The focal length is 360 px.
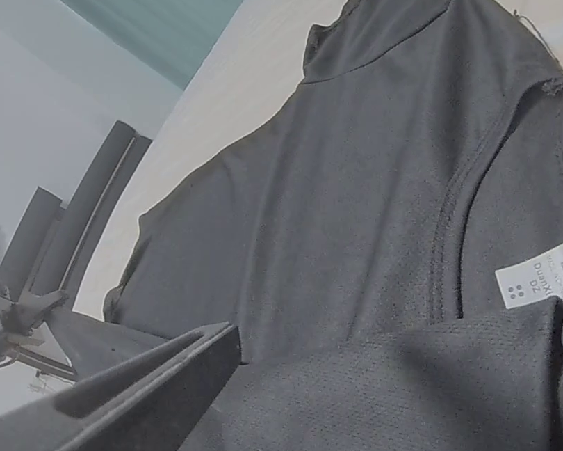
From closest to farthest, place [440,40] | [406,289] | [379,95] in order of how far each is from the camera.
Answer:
[406,289]
[440,40]
[379,95]

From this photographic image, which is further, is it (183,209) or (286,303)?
(183,209)

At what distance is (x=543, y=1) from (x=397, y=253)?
0.537ft

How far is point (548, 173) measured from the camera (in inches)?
4.37

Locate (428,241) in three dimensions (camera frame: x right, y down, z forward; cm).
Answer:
(6.0, 0.8, 14.3)

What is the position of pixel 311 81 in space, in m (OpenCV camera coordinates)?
(0.023, -0.128, 0.309)

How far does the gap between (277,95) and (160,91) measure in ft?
8.25

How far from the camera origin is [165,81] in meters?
2.64

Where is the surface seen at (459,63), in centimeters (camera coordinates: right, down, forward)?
(9.4, -8.7, 16.6)

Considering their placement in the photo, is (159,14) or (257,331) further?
(159,14)

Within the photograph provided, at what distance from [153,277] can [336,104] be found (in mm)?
308

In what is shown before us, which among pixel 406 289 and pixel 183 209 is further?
pixel 183 209

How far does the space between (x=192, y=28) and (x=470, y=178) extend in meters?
2.43

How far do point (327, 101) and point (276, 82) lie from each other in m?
0.17

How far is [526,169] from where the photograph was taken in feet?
0.39

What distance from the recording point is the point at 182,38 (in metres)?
2.25

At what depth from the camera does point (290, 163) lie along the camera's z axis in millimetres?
276

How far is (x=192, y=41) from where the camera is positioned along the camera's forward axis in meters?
2.24

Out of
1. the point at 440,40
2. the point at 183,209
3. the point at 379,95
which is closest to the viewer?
the point at 440,40

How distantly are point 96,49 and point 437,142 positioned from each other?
8.942 feet

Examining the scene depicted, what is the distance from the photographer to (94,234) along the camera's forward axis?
2.19 metres

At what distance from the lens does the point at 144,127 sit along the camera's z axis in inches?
98.37

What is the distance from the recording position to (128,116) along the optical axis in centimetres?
241.3
